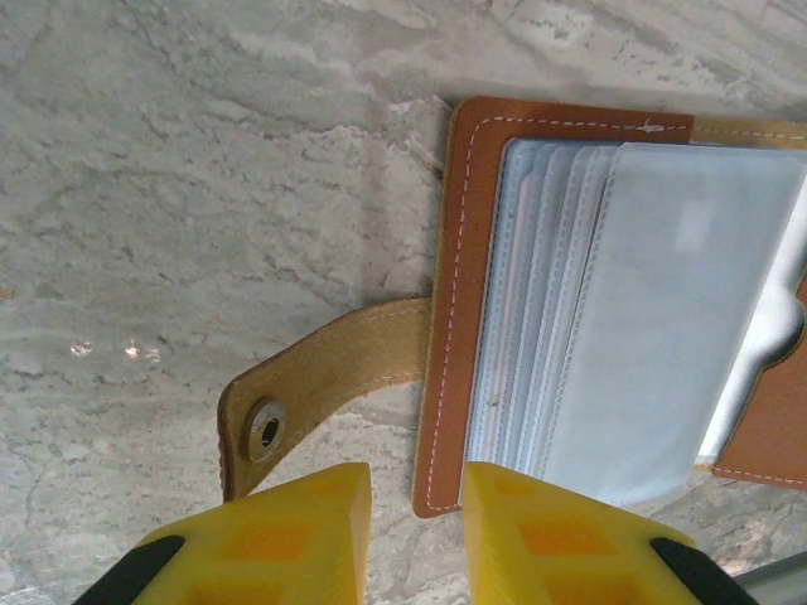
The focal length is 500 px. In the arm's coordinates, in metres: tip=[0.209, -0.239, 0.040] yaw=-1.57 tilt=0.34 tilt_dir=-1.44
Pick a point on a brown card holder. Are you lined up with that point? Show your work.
Brown card holder: at (405, 340)
Spot straight below the gripper: (376, 406)
Gap right in the image ≈ 0.007 m
Gap up in the image ≈ 0.018 m
Image right, in the arm's axes = (cos(yaw), sin(yaw)) = (cos(-1.57), sin(-1.57)) = (0.001, -1.000)
Image up, in the arm's axes = (-sin(yaw), cos(yaw)) = (1.000, 0.001)
Move = gap right × image right + gap up × image up = 0.007 × (0.001, -1.000) + 0.018 × (1.000, 0.001) = (0.018, -0.007) m
Goal = tip + move = (0.209, -0.239) + (0.018, -0.007) = (0.227, -0.246) m
Length of the move = √(0.018² + (-0.007)²) = 0.019 m
Lined up (within 0.02 m)? 0.019 < 0.02, so yes
